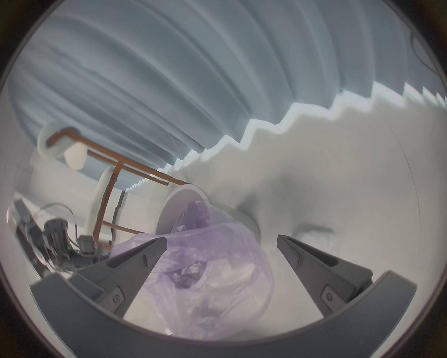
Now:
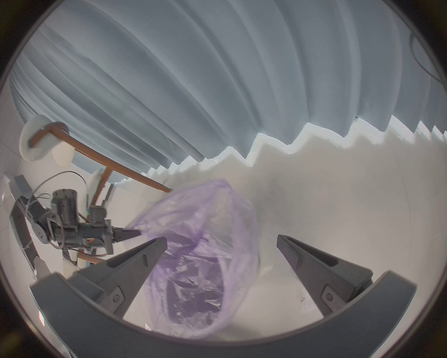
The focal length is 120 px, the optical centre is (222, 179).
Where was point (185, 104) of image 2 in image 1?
[181, 101]
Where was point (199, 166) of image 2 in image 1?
[200, 158]
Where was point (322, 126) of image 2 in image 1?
[308, 104]
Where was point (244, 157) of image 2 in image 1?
[239, 142]
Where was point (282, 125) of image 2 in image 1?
[268, 107]
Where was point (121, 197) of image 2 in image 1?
[132, 200]
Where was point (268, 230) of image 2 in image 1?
[265, 203]
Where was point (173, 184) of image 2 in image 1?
[180, 178]
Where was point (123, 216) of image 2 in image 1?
[136, 220]
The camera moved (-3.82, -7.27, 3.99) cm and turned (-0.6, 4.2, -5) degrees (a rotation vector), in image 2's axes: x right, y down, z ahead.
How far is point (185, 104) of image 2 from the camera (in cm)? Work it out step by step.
In image 1: (181, 101)
Lens distortion: too large to triangulate
Estimated depth ≈ 36.3 cm
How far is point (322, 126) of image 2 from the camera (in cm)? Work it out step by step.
In image 1: (308, 104)
Lens distortion: too large to triangulate
Estimated depth ≈ 34.8 cm
